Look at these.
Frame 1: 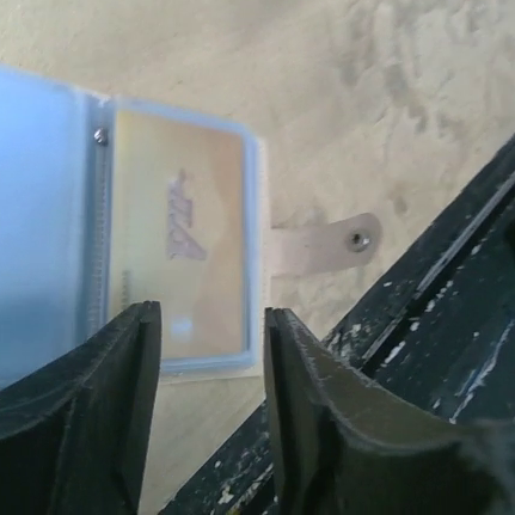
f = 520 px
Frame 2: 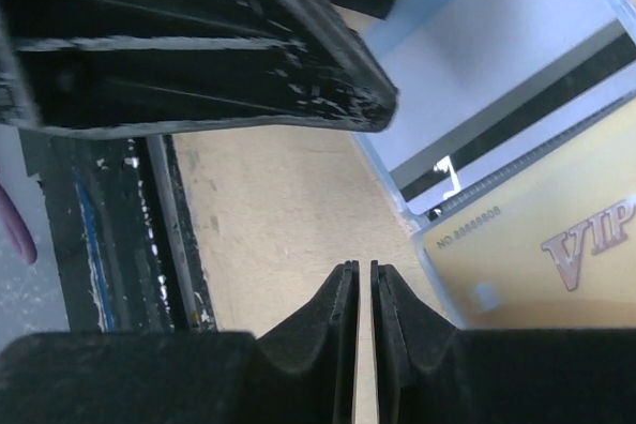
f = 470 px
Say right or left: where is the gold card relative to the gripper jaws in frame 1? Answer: left
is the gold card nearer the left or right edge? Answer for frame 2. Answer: right
